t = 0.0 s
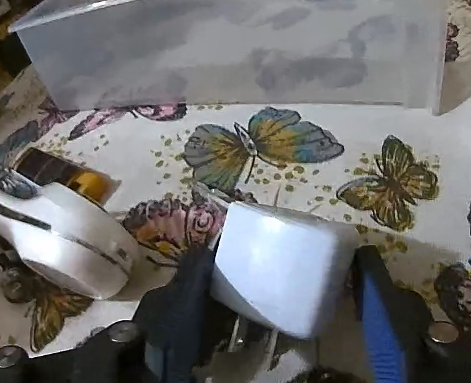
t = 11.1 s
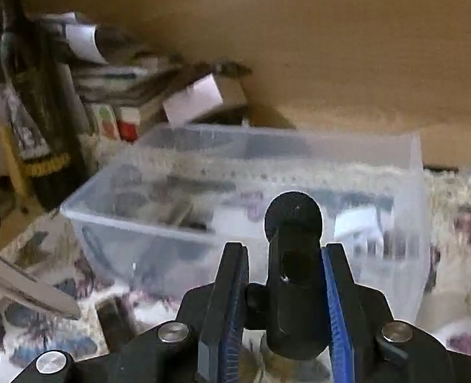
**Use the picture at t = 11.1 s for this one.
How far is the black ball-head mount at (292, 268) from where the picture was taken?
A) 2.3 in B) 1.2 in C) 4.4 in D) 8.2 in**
C

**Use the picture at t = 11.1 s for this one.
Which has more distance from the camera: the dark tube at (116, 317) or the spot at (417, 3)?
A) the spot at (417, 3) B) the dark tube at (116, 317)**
A

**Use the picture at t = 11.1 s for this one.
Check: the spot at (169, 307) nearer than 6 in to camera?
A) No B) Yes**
A

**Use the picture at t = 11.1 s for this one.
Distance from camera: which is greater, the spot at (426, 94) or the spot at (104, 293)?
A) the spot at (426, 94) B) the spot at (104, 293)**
A

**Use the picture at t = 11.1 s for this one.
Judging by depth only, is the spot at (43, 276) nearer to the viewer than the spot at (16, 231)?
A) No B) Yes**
B

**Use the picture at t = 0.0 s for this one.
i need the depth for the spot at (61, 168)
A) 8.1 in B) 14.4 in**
A

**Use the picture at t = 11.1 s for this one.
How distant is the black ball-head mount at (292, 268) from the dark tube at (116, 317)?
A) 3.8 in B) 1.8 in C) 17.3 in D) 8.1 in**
D

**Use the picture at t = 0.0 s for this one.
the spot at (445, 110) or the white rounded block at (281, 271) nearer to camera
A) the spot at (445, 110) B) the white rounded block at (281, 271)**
B

